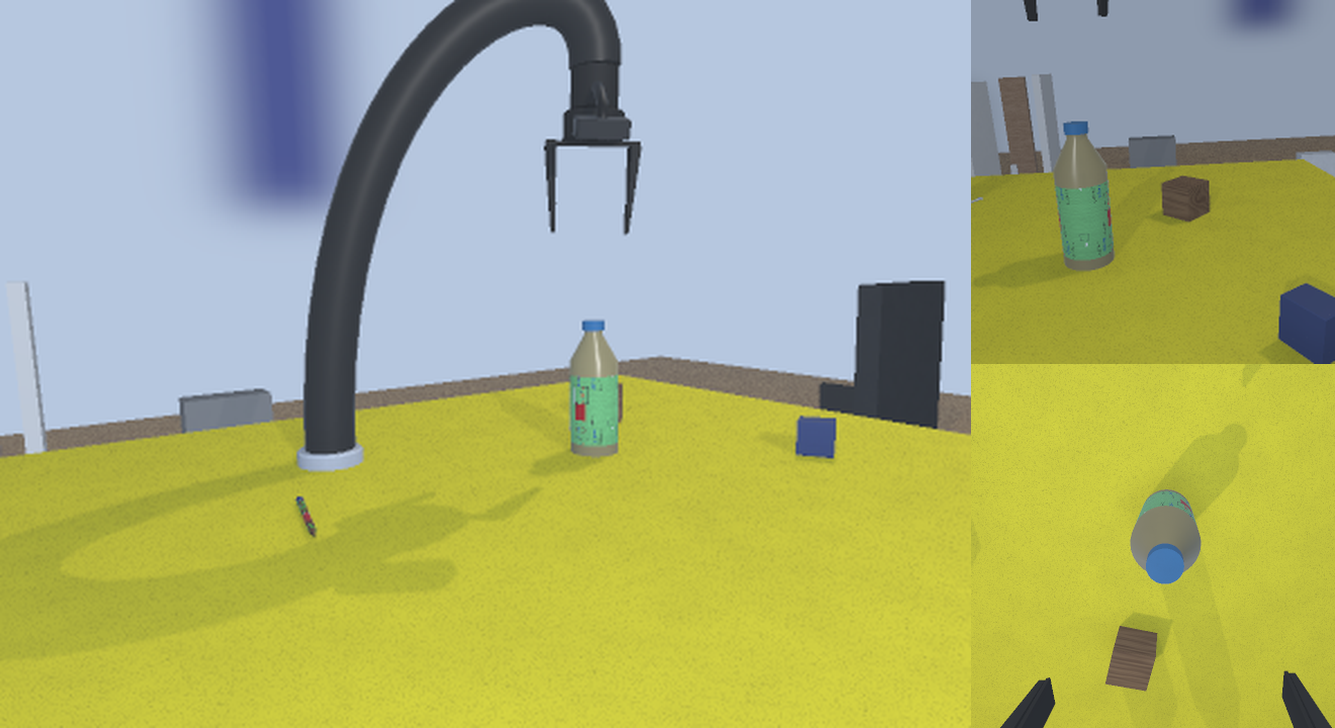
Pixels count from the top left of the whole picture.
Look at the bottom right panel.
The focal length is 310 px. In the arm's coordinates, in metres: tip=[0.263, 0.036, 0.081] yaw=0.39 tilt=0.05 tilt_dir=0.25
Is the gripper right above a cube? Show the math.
Cube: at (1132, 658)
Going straight down, the gripper lands at: (1168, 574)
Offset right in the image ≈ -0.057 m
Offset up in the image ≈ -0.176 m
Image right, in the arm's axes = (cos(yaw), sin(yaw)) = (cos(0.39), sin(0.39)) = (0.925, 0.380)
Image up, in the arm's axes = (-sin(yaw), cos(yaw)) = (-0.380, 0.925)
Move = offset right · image right + offset up · image up = -0.057 · (0.925, 0.380) + (-0.176) · (-0.380, 0.925) = (0.014, -0.184) m
New position = tip + move = (0.263, 0.036) + (0.014, -0.184) = (0.277, -0.148) m
Length of the move = √(0.014² + (-0.184)²) = 0.185 m
Lined up (within 0.02 m)? 0.185 ≥ 0.02, so no
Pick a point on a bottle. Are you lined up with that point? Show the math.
Bottle: at (1165, 534)
Going straight down, the gripper lands at: (1168, 574)
Offset right in the image ≈ -0.001 m
Offset up in the image ≈ 0.025 m
Image right, in the arm's axes = (cos(yaw), sin(yaw)) = (cos(0.39), sin(0.39)) = (0.925, 0.380)
Image up, in the arm's axes = (-sin(yaw), cos(yaw)) = (-0.380, 0.925)
Move = offset right · image right + offset up · image up = -0.001 · (0.925, 0.380) + 0.025 · (-0.380, 0.925) = (-0.010, 0.023) m
New position = tip + move = (0.263, 0.036) + (-0.010, 0.023) = (0.253, 0.059) m
Length of the move = √((-0.010)² + 0.023²) = 0.025 m
Lined up (within 0.02 m)? 0.025 ≥ 0.02, so no
